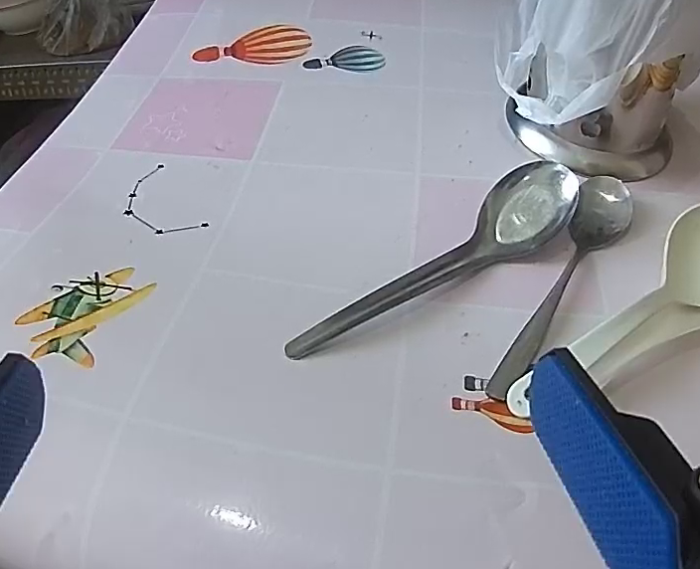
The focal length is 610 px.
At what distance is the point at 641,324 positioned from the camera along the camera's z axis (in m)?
0.25

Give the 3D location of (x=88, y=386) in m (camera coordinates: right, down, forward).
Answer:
(-0.105, 0.045, 0.233)

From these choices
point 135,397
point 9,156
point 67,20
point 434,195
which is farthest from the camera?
point 9,156

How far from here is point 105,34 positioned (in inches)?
27.21

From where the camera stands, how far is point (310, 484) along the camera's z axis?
0.21 metres

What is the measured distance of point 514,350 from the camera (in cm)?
26.5

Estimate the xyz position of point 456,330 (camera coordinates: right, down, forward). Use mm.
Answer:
(49, 22, 277)

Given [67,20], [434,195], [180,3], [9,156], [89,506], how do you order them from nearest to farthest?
[89,506], [434,195], [180,3], [67,20], [9,156]

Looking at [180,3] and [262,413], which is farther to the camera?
[180,3]

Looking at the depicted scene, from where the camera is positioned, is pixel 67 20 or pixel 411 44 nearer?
pixel 411 44

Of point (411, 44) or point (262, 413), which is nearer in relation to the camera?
point (262, 413)

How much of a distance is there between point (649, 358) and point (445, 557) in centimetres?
14.0

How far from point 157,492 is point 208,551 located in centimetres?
2.9

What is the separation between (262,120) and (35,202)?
0.16 metres

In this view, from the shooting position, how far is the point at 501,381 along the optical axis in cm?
25.3

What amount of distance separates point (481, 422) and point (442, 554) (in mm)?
60

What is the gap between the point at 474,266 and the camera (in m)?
0.30

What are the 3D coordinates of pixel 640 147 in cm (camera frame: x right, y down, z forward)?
(19.1, -8.2, 35.8)

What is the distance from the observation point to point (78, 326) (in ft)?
0.84

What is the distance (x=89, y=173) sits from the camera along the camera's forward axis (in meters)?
0.35

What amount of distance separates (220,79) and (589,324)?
12.26 inches

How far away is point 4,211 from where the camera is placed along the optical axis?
31.8 centimetres

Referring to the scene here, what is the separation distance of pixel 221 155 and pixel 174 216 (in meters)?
0.06
